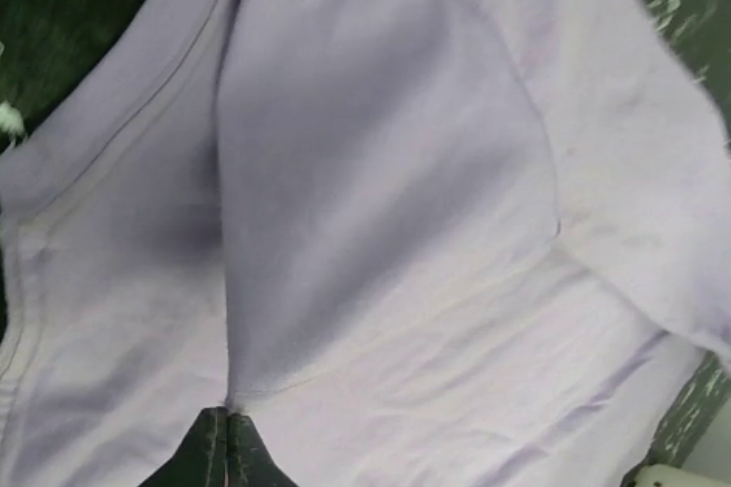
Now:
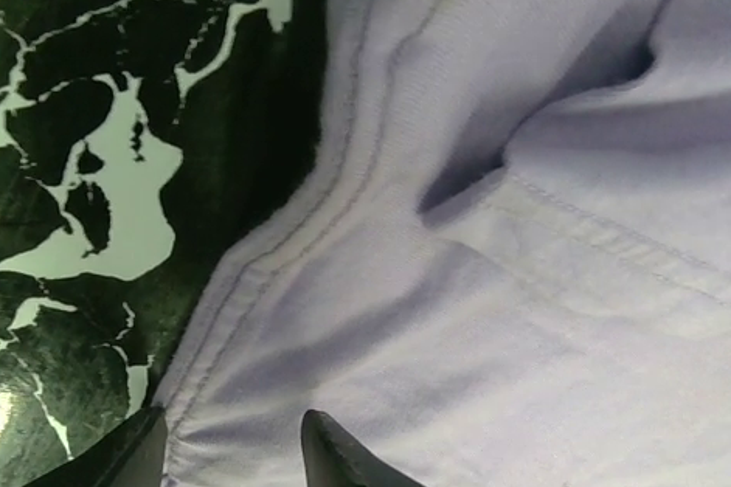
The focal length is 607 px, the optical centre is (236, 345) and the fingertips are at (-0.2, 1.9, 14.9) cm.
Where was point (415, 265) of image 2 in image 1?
[112, 360]
